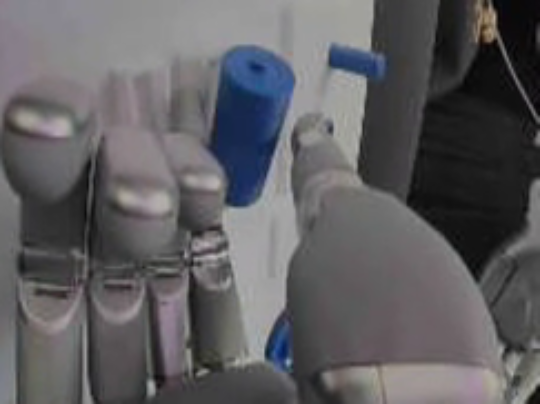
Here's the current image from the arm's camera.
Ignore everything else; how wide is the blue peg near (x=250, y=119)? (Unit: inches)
1.2 inches
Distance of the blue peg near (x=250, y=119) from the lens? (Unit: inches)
5.3 inches
